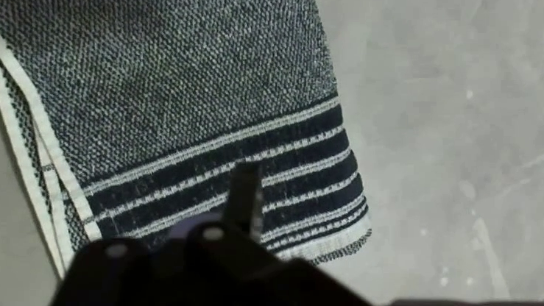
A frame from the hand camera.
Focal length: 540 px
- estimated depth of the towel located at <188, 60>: 37.2 cm
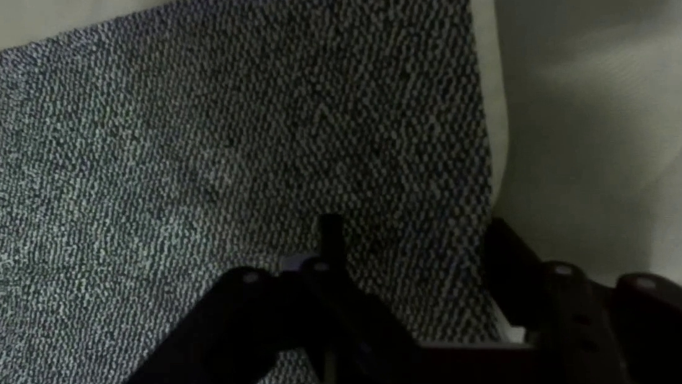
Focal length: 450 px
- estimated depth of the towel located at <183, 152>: 19.1 cm
